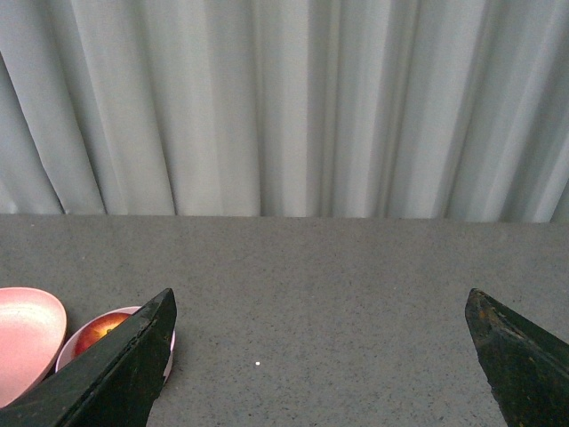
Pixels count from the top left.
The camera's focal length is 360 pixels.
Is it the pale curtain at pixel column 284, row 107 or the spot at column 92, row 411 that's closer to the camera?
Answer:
spot at column 92, row 411
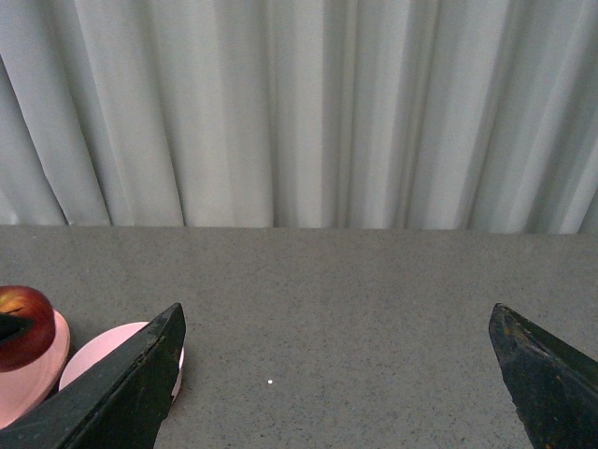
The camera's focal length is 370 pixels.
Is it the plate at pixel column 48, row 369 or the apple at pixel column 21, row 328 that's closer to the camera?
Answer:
apple
